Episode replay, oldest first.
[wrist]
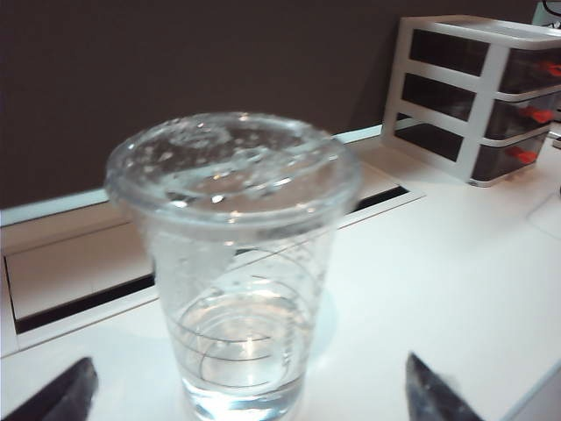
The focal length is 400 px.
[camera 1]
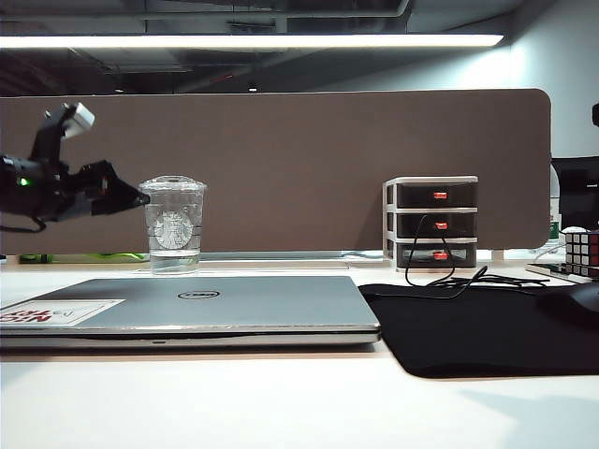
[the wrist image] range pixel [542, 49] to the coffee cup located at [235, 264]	402 millimeters
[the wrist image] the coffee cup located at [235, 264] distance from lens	134 millimeters
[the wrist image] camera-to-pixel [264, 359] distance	174 millimeters
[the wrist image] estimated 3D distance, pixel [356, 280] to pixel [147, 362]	159 millimeters
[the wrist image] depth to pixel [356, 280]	310 millimeters
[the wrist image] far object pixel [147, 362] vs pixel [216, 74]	pixel [216, 74]
